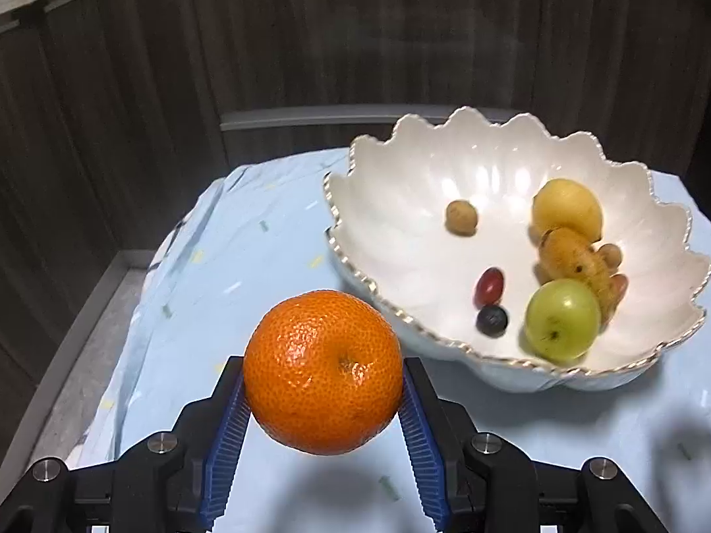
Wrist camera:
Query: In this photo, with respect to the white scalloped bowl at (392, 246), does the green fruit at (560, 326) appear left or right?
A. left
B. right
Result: B
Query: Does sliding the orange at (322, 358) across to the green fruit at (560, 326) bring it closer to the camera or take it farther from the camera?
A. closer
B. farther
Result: B
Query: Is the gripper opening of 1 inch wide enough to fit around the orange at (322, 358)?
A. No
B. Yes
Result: A
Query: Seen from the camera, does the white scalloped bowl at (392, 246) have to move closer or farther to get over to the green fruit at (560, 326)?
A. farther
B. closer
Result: B
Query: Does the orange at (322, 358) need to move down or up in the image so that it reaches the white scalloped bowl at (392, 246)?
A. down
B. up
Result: B
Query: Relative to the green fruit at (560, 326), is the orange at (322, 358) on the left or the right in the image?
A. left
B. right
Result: A
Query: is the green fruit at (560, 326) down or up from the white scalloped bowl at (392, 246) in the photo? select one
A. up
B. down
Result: B
